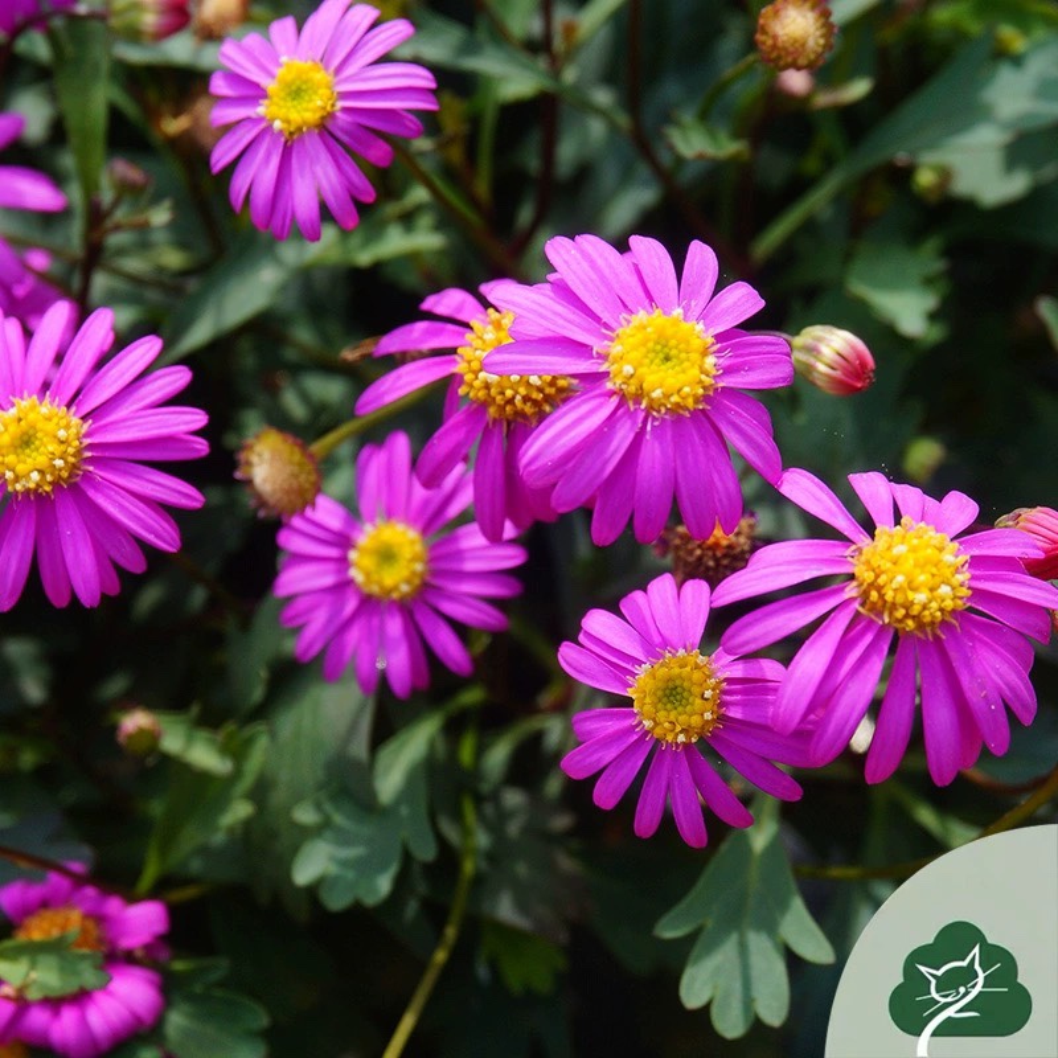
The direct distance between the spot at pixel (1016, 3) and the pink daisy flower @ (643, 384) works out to 83 mm.
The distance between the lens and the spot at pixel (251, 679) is 185 mm.
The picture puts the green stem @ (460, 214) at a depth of 179 mm.
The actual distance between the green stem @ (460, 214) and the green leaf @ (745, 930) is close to 70 mm.
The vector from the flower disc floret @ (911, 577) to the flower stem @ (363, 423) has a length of 51 mm.
